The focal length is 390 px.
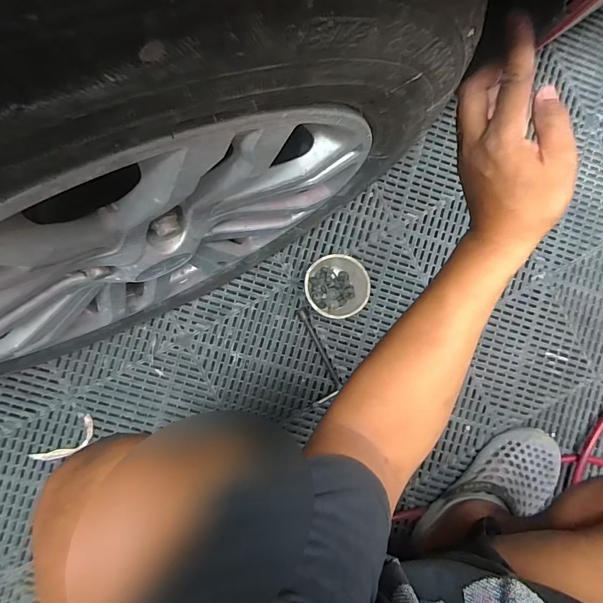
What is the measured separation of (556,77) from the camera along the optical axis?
0.678 m

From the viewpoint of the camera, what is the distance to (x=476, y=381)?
2.196ft

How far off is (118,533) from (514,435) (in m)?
0.614

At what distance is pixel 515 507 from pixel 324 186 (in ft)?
1.817

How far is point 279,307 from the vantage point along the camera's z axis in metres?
0.642

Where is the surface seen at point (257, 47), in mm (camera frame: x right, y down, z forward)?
(-14, -77, 119)

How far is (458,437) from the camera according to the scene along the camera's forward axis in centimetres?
67.0

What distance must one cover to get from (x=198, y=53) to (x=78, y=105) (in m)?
0.035

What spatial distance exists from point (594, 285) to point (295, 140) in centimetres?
66.6

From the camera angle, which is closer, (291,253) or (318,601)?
(318,601)

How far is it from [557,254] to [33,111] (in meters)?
0.776

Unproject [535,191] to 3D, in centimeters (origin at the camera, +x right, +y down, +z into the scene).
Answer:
(17.8, -8.4, 29.7)

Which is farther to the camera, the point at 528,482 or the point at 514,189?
the point at 528,482

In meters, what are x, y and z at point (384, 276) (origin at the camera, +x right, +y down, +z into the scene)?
(0.140, -0.042, 0.658)

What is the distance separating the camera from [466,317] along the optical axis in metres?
0.334

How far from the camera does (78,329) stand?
17.99 inches

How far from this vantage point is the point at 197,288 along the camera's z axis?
1.862 ft

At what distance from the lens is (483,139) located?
298 millimetres

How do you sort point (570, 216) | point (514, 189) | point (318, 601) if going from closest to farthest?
1. point (318, 601)
2. point (514, 189)
3. point (570, 216)

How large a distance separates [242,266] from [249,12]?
462 mm

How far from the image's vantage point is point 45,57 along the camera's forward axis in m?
0.089

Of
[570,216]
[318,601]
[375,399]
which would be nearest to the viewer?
[318,601]
